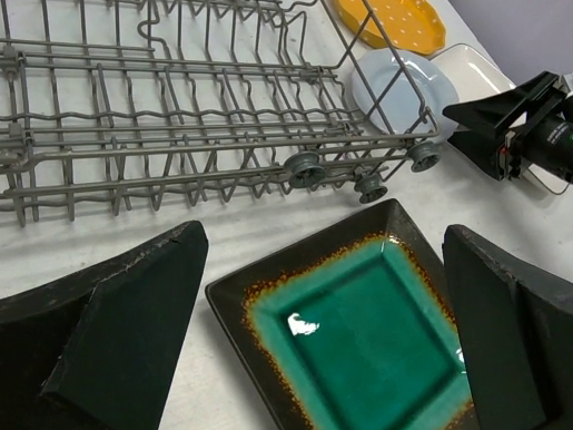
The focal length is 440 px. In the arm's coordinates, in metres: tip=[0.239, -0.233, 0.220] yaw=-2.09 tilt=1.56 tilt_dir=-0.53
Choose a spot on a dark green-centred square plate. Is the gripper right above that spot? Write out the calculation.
Dark green-centred square plate: at (363, 342)
Spot straight below the gripper: (196, 380)
Offset right in the picture ≈ 0.123 m
Offset up in the picture ≈ 0.039 m
Picture right, in the arm's axes = (cos(yaw), sin(yaw)) = (cos(-2.09), sin(-2.09)) = (-0.496, -0.868)
Picture up, in the arm's axes = (-sin(yaw), cos(yaw)) = (0.868, -0.496)
Move = offset right · picture right + offset up · picture up = 0.123 · (-0.496, -0.868) + 0.039 · (0.868, -0.496) = (-0.027, -0.126) m
Target = tip + move = (0.239, -0.233) + (-0.027, -0.126) = (0.212, -0.359) m
Length of the move = √((-0.027)² + (-0.126)²) = 0.129 m
Lined up (within 0.02 m)? 0.129 ≥ 0.02, so no
